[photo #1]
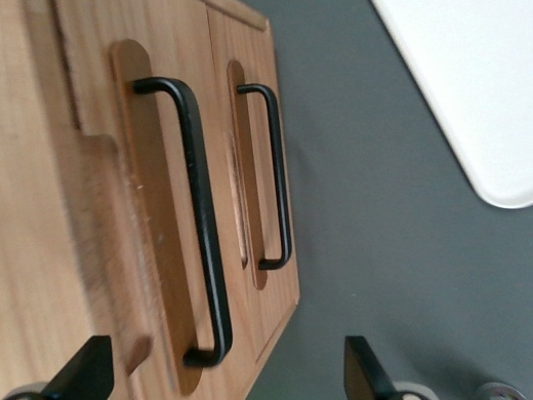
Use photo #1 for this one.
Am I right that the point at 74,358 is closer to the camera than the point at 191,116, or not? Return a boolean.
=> True
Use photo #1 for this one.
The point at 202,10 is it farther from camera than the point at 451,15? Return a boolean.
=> False
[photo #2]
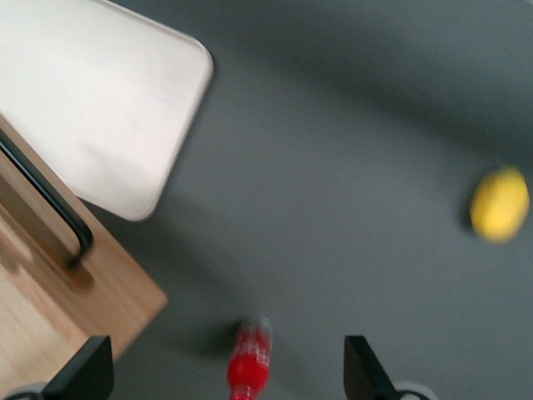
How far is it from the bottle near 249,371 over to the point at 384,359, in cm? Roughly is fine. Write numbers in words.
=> Twenty-four centimetres.
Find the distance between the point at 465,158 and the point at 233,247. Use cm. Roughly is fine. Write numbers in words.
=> Thirty-five centimetres.
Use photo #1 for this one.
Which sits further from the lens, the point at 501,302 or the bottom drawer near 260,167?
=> The point at 501,302.
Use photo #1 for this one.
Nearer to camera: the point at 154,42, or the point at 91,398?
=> The point at 91,398.
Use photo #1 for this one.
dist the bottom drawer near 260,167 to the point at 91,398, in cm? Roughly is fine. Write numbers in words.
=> Twenty-eight centimetres.
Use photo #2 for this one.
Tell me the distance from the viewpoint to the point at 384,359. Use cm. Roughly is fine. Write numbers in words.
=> Fifty-nine centimetres.
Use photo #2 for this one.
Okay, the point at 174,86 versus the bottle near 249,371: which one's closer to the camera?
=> The bottle near 249,371.
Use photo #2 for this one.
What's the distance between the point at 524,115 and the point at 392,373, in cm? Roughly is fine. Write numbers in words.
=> Forty-one centimetres.
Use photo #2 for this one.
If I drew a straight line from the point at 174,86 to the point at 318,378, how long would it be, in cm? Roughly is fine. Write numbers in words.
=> Forty-eight centimetres.
